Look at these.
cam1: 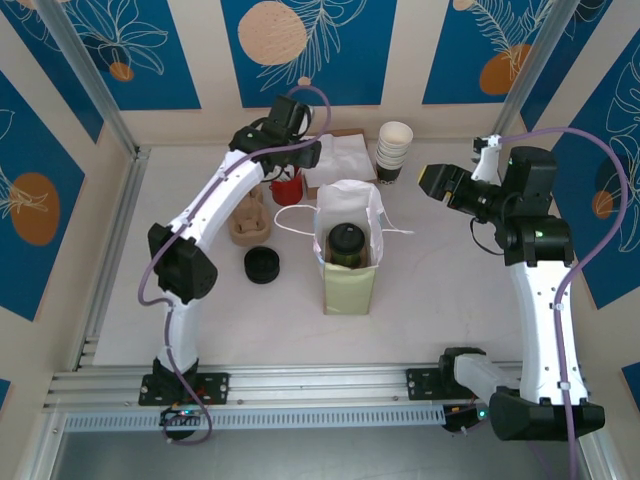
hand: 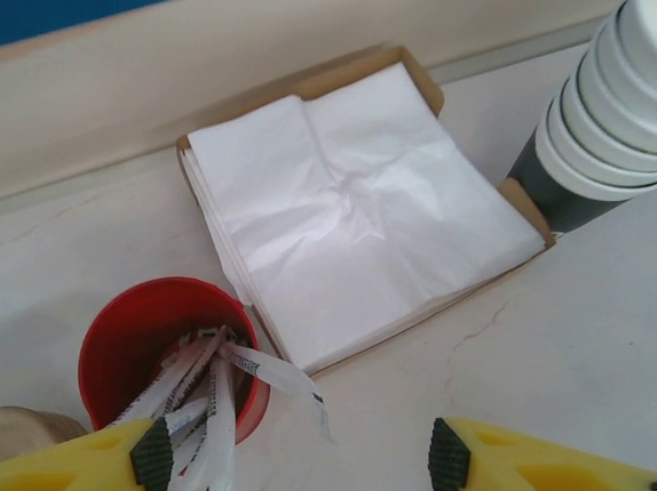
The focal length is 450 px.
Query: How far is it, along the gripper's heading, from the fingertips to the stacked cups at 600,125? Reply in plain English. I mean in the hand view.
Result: 18.5 centimetres more.
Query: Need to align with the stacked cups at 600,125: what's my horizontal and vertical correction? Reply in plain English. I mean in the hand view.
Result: The offset is 16.5 centimetres right and 4.0 centimetres up.
